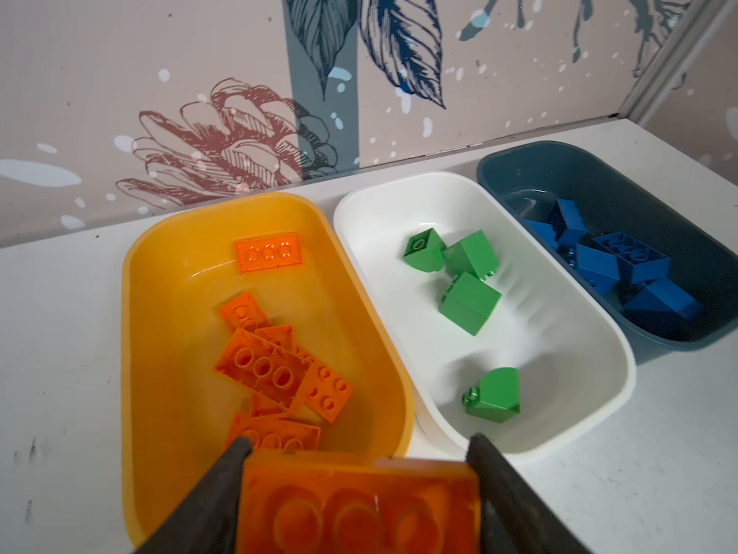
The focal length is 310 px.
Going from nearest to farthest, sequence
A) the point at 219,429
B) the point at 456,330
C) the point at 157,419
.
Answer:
1. the point at 157,419
2. the point at 219,429
3. the point at 456,330

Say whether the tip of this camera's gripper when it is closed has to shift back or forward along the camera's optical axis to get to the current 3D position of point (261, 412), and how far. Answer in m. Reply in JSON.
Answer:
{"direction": "forward", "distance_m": 0.127}

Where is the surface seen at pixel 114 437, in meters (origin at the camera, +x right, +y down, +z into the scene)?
(-0.187, 0.110, 0.223)

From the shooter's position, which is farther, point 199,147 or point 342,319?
point 199,147

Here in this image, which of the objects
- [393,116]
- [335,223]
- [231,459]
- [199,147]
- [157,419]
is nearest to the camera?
[231,459]

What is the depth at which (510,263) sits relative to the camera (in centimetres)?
30.9

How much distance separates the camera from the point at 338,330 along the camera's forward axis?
284 mm

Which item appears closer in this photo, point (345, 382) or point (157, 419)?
point (157, 419)

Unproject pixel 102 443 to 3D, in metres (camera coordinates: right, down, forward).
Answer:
(-0.194, 0.113, 0.220)

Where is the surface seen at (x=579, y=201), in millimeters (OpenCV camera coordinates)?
(262, -89, 398)

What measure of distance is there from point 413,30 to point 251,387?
409 millimetres

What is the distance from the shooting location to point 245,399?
0.243 metres

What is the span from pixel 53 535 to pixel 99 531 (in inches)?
1.05

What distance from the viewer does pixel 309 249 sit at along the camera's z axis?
1.056 feet

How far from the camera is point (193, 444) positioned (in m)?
0.222

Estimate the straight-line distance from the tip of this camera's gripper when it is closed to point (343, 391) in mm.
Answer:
149

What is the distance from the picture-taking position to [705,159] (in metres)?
0.556

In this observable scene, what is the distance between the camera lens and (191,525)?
2.48 inches

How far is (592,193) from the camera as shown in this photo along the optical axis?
1.258 ft

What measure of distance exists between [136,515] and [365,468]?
0.153 metres

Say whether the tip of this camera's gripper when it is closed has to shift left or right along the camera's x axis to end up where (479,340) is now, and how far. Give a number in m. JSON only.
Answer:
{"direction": "right", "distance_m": 0.106}

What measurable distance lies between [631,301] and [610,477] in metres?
0.163

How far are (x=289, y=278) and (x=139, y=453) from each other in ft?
0.575

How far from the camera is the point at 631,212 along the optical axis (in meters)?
0.353

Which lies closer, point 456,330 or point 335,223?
point 335,223

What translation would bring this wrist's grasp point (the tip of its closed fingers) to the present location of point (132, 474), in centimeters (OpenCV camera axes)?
(-11.8, 4.6, 6.3)

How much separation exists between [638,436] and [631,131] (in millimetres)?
522
